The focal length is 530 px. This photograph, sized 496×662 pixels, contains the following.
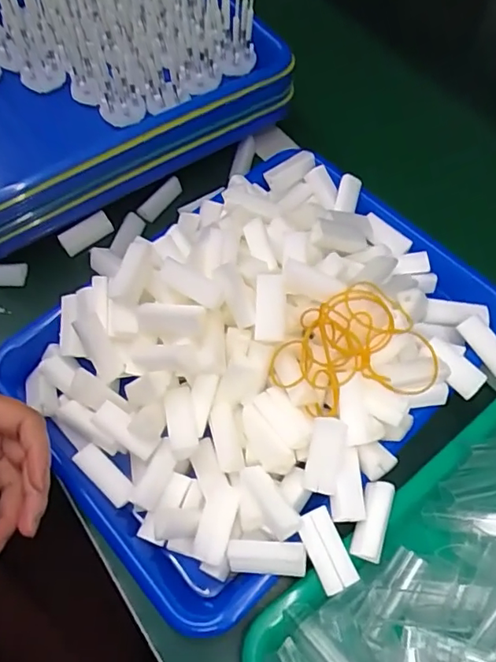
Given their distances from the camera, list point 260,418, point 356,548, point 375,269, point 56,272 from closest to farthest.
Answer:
point 356,548 → point 260,418 → point 375,269 → point 56,272

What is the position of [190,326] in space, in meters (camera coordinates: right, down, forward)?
(-0.038, -0.003, 0.345)

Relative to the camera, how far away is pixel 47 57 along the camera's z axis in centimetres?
45.9

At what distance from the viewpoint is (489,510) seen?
0.34 m

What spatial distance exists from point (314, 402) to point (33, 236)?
267mm

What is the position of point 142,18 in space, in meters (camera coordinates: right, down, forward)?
(-0.098, -0.290, 0.488)

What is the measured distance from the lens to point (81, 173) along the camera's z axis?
1.328ft

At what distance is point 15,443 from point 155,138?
0.852 feet

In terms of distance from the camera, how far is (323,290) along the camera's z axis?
1.218 ft

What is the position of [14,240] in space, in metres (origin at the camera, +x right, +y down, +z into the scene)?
(-0.191, -0.074, 0.429)

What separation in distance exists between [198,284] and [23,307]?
180mm

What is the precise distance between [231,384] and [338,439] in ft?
0.26

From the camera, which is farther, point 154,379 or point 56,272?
point 56,272

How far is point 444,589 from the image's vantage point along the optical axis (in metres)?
0.32

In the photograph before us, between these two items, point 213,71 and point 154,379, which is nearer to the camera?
point 154,379

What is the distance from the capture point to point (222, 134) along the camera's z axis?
473 mm

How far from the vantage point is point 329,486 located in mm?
324

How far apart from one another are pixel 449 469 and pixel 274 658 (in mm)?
159

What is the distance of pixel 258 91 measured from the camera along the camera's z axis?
0.45 metres

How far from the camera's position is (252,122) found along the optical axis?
48.4 cm

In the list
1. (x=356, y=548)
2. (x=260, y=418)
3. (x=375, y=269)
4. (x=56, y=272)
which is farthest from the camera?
(x=56, y=272)

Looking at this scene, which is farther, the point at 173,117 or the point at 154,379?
the point at 173,117

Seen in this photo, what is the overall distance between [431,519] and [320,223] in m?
0.22
